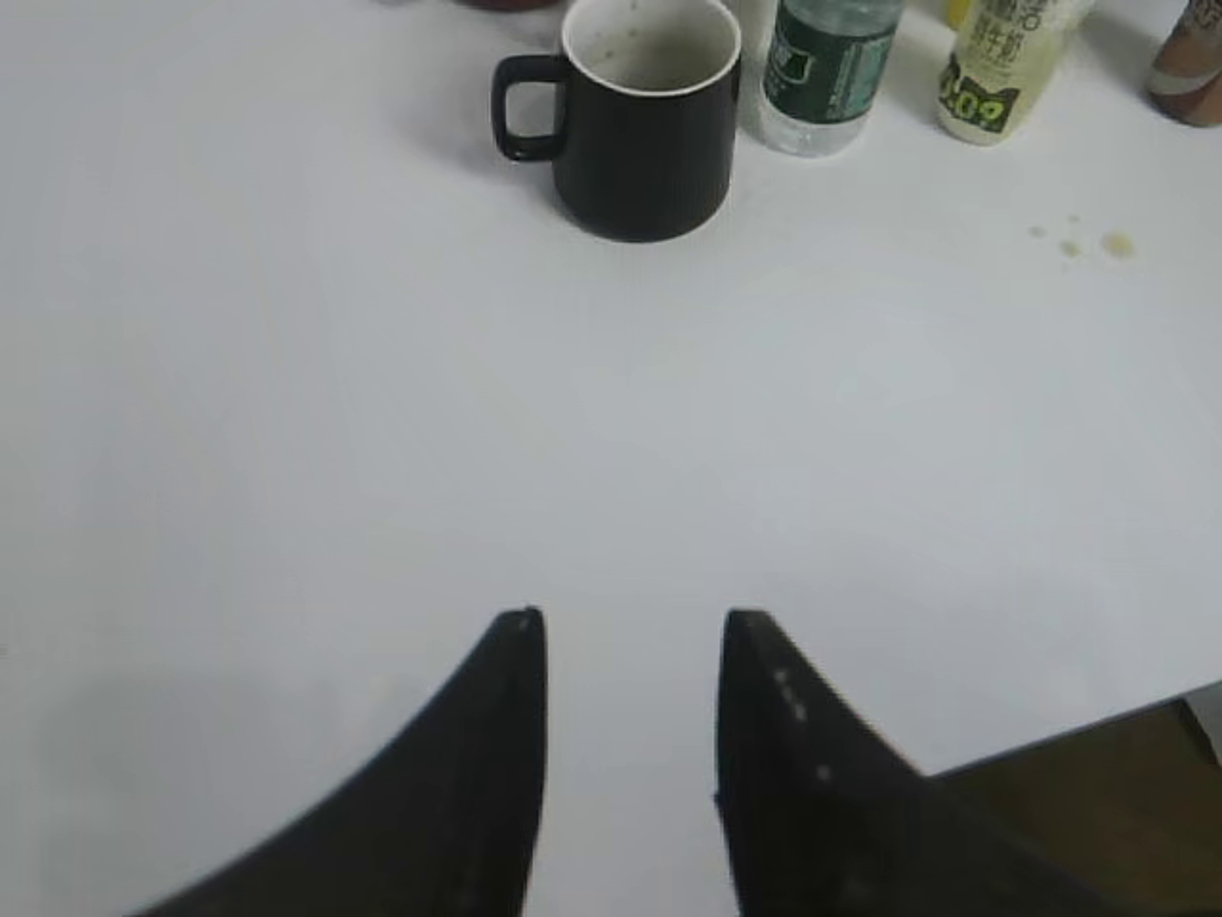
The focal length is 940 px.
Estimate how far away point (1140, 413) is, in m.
0.412
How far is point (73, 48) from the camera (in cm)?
52.2
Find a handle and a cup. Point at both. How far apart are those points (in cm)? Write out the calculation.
Handle: at (531, 67), depth ≈ 41.8 cm
Cup: at (642, 71), depth ≈ 45.2 cm
Offset across the image ≈ 5.1 cm
Depth offset = 45.2 - 41.8 = 3.4 cm
Total distance = √(offset across the image² + depth offset²) = √(5.1² + 3.4²) = 6.1 cm
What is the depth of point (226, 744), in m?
0.327
